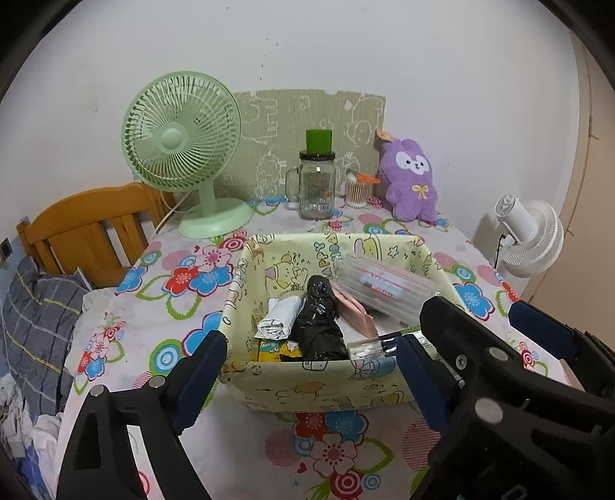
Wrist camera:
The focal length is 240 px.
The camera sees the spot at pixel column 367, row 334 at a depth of 9 inches.
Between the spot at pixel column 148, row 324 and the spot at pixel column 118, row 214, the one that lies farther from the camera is the spot at pixel column 118, row 214.
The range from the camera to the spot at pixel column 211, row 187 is 18 inches.
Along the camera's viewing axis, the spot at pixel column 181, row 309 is 11 inches out.
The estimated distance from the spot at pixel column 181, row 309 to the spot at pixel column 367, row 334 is 10 inches.
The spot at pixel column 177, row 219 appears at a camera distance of 20 inches.
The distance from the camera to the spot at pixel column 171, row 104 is 10 inches.
